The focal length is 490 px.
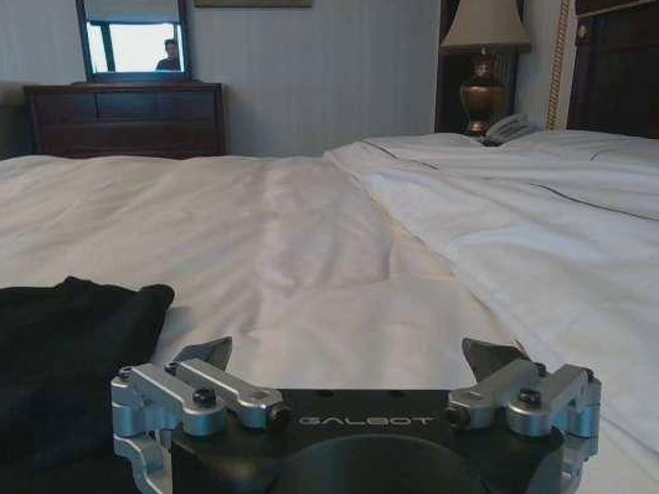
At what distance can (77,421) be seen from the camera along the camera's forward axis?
0.36m

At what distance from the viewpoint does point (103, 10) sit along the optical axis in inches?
125.02

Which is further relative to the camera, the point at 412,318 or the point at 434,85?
the point at 434,85

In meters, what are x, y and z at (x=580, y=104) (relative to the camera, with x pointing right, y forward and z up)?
(1.006, 1.934, 0.571)

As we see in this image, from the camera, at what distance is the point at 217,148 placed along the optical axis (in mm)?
3106

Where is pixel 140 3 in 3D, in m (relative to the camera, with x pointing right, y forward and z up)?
(-1.267, 3.197, 1.640)

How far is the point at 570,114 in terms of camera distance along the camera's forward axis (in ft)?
6.55

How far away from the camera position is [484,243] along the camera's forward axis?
1.815ft

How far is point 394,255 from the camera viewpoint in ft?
2.46

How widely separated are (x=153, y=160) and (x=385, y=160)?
31.79 inches

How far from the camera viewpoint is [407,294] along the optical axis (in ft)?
1.79

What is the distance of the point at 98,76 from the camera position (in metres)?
3.28

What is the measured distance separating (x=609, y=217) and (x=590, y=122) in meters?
1.66

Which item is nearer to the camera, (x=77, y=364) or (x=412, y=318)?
(x=77, y=364)

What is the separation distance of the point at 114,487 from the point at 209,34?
3507 mm

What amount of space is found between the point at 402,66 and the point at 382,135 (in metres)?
0.53

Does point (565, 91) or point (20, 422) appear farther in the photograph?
point (565, 91)

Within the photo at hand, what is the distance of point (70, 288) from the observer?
55.6 centimetres

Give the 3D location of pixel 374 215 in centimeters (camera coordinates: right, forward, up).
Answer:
(8.4, 92.1, 6.0)

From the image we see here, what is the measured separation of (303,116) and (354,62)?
53.4 centimetres

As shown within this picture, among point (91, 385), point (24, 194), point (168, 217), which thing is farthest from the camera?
point (24, 194)

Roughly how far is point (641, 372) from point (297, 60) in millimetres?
3487

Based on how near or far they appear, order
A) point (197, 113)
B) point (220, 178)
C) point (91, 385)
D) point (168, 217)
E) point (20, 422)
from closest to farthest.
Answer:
point (20, 422)
point (91, 385)
point (168, 217)
point (220, 178)
point (197, 113)
